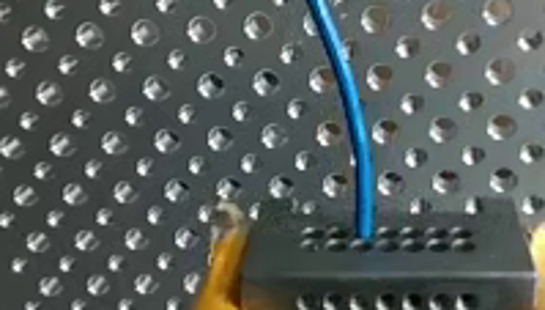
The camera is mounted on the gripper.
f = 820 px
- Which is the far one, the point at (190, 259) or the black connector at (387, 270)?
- the point at (190, 259)
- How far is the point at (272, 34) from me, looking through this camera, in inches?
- 11.0 in
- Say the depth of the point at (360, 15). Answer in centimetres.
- 27.0 cm
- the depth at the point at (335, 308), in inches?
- 4.7 in
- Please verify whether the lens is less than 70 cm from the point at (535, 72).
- yes
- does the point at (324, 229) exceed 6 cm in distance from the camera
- yes
